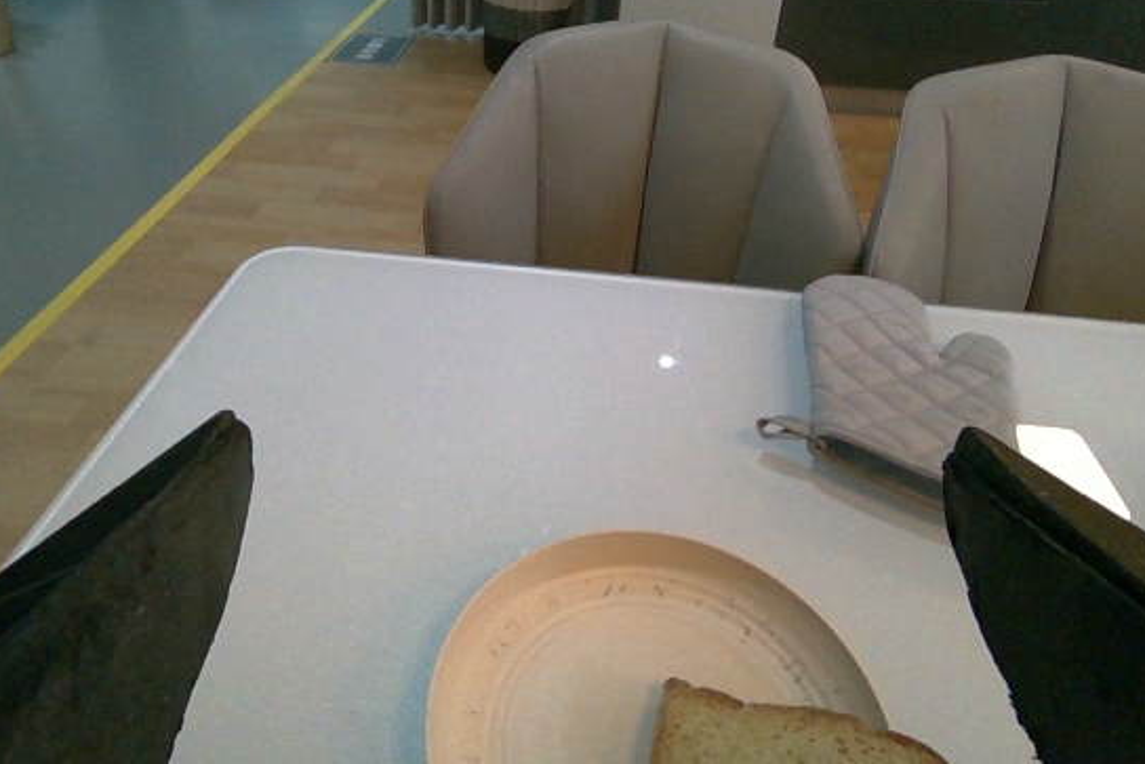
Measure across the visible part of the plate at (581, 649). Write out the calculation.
True size ≈ 20.9 cm
Edge pixels: (443, 648), (845, 648)
Apparent size = 845 - 443 = 402 px
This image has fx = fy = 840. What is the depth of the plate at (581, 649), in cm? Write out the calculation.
Distance = focal length × true size / apparent size = 840 × 20.9 / 402 = 43.7 cm
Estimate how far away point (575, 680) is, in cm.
44.9
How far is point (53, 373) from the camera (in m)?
1.74
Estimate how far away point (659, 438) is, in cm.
61.8
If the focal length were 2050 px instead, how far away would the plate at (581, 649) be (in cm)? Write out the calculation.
Distance = focal length × true size / apparent size = 2050 × 20.9 / 402 = 106.6 cm
